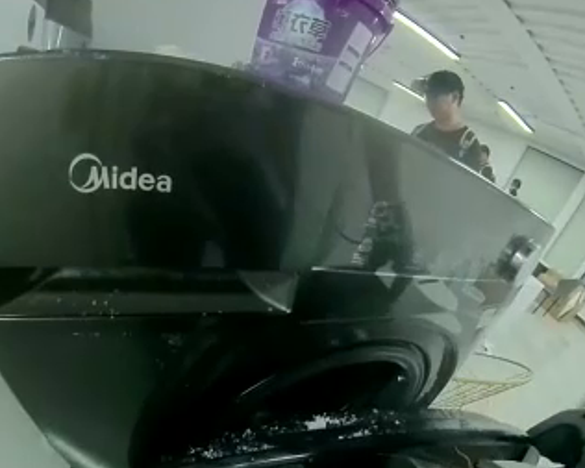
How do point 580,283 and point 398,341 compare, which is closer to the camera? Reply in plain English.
Looks like point 398,341.

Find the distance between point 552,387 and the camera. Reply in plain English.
The depth is 57.7 in.

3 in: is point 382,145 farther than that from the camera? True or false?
true

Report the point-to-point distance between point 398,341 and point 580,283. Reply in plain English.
~178.6 in

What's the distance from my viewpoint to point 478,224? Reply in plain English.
The depth is 8.5 in.

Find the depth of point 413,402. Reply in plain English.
The camera is 15.6 in from point 413,402.

